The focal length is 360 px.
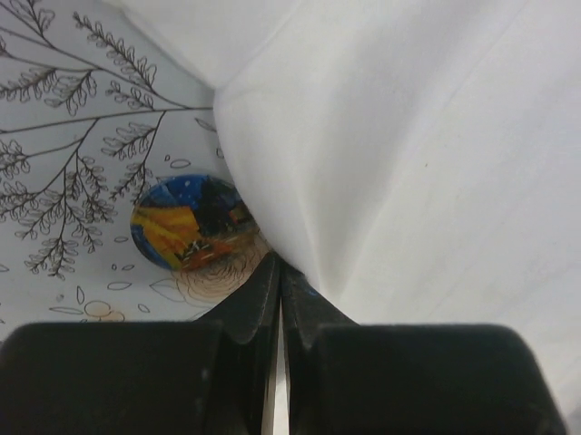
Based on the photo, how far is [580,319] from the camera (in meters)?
0.23

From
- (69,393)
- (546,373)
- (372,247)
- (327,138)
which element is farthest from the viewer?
(546,373)

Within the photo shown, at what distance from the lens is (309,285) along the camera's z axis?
107 millimetres

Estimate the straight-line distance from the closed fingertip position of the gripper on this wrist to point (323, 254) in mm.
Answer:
19

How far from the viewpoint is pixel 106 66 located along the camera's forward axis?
0.10 meters

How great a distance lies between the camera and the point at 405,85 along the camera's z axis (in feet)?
0.41

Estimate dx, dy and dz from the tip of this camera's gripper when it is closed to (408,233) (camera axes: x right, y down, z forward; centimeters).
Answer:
(5.7, -1.2, 0.9)

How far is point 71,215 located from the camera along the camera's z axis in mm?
121

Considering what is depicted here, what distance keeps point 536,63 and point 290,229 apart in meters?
0.11

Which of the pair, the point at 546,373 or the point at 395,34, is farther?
the point at 546,373

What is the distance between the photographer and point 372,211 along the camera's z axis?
0.15 meters

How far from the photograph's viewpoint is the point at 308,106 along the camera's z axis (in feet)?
0.40

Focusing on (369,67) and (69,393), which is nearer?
(69,393)

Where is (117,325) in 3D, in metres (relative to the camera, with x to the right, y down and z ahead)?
(-0.016, 0.010, 0.034)

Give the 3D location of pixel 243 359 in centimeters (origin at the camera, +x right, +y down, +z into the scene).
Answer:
(-0.5, 1.8, 4.6)

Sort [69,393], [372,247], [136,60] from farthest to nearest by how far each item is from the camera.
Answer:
[372,247], [136,60], [69,393]

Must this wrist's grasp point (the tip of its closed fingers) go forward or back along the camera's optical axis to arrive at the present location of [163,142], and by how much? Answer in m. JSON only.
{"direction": "back", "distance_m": 0.033}

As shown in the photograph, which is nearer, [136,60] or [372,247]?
[136,60]

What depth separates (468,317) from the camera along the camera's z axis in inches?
7.80

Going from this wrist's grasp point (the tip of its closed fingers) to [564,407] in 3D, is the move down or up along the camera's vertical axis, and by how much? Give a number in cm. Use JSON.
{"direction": "down", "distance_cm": 13.5}

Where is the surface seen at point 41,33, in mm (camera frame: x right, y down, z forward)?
(-66, -51, 95)

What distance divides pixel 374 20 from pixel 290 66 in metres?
0.03

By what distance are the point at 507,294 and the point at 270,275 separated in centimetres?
15.6

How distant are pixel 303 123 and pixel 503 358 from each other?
0.10 meters

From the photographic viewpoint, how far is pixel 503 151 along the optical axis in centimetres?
15.0

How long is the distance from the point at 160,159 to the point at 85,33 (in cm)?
4.0

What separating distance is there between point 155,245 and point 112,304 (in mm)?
34
